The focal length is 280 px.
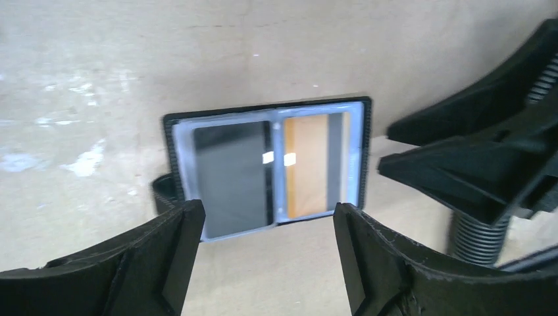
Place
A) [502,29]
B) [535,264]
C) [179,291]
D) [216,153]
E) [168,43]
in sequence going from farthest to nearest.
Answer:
[535,264] → [502,29] → [216,153] → [168,43] → [179,291]

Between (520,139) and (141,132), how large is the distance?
0.744 feet

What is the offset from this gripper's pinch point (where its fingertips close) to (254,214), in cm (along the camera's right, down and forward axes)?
(-1.5, 2.0, 7.9)

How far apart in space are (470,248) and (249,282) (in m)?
0.226

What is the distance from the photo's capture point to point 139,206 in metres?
0.206

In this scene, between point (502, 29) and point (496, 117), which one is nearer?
point (496, 117)

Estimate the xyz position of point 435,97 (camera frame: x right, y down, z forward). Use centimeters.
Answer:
(13.7, -5.5, 25.2)

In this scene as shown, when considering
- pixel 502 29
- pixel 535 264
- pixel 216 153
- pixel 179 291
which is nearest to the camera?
pixel 179 291

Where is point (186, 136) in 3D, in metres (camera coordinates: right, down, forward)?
(-0.067, -0.016, 0.197)

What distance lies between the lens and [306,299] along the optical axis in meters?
0.292

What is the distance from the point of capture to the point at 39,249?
7.69 inches

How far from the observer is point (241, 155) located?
20.9cm

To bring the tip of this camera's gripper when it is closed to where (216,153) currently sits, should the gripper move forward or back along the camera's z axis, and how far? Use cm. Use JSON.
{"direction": "forward", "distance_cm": 5.6}

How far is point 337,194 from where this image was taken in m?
0.248

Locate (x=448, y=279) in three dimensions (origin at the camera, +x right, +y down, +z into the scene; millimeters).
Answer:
(30, 22, 51)

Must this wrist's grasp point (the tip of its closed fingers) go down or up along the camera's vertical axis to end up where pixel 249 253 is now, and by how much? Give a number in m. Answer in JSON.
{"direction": "down", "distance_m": 0.059}

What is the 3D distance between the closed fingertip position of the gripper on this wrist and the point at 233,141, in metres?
0.072

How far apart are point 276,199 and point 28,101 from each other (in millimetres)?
171

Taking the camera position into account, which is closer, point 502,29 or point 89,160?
point 89,160

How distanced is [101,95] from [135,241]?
0.128 metres

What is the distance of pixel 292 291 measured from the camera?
0.282 m

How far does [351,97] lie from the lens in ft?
0.744

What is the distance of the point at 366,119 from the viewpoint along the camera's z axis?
23.1cm

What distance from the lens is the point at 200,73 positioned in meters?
0.188

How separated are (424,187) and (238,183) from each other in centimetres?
13.7

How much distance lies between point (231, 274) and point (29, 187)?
0.162 m

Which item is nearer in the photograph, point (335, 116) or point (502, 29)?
point (335, 116)
